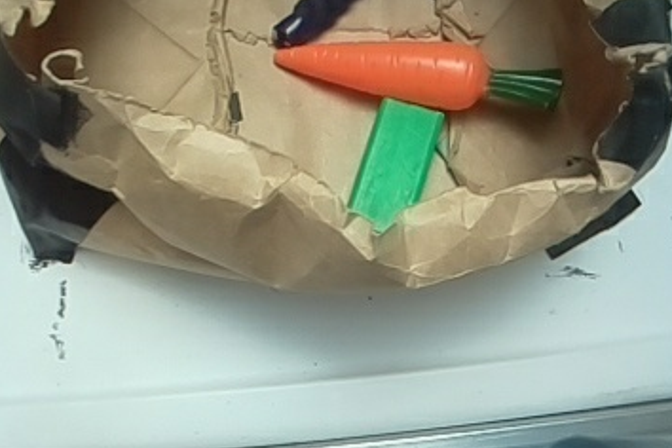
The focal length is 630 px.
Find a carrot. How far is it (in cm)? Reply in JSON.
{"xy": [433, 74], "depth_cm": 28.2}
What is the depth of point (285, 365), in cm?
29.7
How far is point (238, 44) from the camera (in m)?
0.305
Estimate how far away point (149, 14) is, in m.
0.306
